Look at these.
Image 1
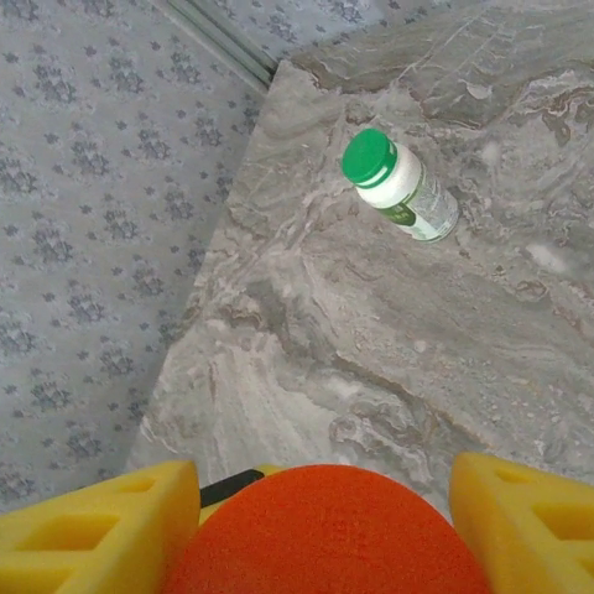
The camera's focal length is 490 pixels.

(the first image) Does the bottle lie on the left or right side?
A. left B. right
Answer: B.
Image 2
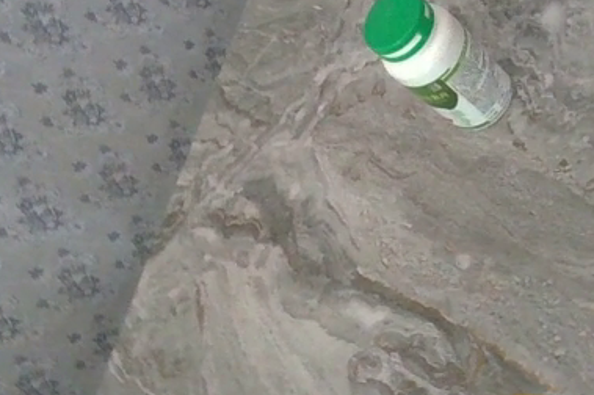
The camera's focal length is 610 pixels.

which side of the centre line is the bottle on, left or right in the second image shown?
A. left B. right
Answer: B.
